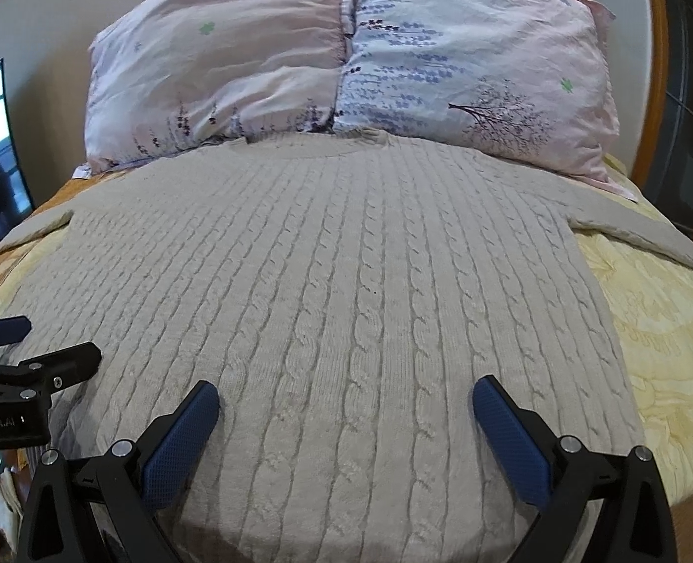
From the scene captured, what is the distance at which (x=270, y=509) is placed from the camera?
76 mm

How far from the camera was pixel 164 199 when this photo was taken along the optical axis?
0.262 m

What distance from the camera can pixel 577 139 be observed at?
29.3 centimetres

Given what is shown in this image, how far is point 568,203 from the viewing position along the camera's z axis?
24.1 cm

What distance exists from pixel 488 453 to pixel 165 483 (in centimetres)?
10.5

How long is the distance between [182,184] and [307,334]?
258mm

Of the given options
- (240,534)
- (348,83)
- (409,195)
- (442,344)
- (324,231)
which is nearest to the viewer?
(240,534)

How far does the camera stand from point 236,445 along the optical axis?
0.094 metres

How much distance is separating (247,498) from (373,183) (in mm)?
246

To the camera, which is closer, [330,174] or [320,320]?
[320,320]

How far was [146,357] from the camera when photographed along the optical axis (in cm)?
12.2

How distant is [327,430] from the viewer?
0.099 metres

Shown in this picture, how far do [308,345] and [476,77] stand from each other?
1.222ft

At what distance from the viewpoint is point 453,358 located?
0.399 ft

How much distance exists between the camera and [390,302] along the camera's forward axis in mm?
148

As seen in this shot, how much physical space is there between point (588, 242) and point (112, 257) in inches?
15.59

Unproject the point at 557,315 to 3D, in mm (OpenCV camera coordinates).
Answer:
(115, 17, 136)

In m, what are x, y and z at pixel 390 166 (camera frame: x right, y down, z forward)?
(0.044, -0.116, 0.293)

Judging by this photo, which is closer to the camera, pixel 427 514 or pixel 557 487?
pixel 557 487

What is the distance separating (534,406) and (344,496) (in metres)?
0.082

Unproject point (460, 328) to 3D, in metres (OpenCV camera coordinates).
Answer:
(0.053, 0.021, 0.134)

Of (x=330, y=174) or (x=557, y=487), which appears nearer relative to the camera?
(x=557, y=487)

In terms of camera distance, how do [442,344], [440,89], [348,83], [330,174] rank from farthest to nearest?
[348,83] → [440,89] → [330,174] → [442,344]
